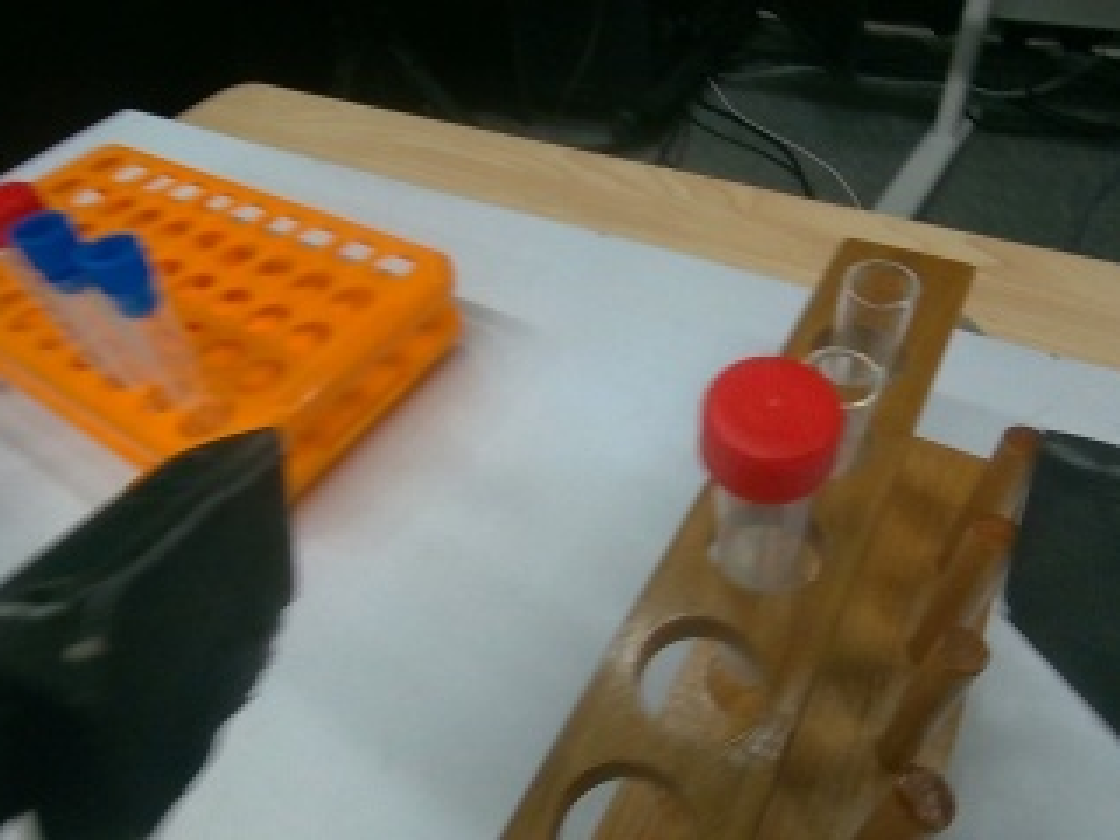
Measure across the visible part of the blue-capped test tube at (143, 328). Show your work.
Real size: about 5.4 cm
Opposite edges: (102, 240), (181, 408)
Size in the image = sqrt((181 - 102)^2 + (408 - 240)^2) = 186 px
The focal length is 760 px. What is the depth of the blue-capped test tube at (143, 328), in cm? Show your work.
Depth = focal length * real size / size in the image = 760 * 5.4 / 186 = 22.1 cm
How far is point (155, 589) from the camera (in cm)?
6.2
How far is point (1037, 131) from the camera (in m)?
1.519
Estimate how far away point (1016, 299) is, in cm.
33.9
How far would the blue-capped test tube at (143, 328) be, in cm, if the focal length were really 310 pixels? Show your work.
Depth = focal length * real size / size in the image = 310 * 5.4 / 186 = 9.0 cm
